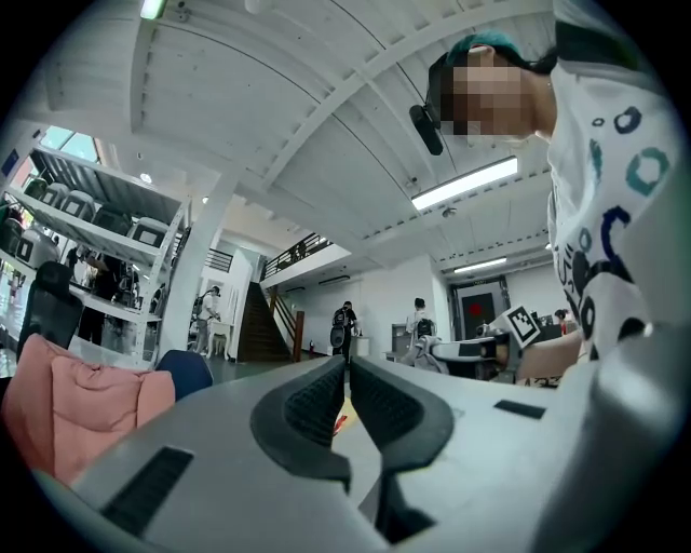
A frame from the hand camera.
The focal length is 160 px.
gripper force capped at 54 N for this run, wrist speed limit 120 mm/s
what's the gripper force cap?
54 N
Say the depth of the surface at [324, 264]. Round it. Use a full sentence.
The z-distance from the camera to the surface at [324, 264] is 3.9 metres.
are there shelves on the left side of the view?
yes, white ones
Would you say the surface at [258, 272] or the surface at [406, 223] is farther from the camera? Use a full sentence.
Seen from the camera, of the surface at [258, 272] and the surface at [406, 223] the further one is the surface at [258, 272].
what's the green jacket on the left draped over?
the jacket-like fabric on the left is pink, not green; can't tell what's under it
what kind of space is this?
large indoor workshop or lab
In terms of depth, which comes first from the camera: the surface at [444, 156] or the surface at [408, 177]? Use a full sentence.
Comparing how far the surface at [444, 156] and the surface at [408, 177] are from the camera, the nearer is the surface at [444, 156].
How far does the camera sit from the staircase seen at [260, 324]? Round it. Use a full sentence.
The staircase seen at [260, 324] is at a depth of 4.3 metres.
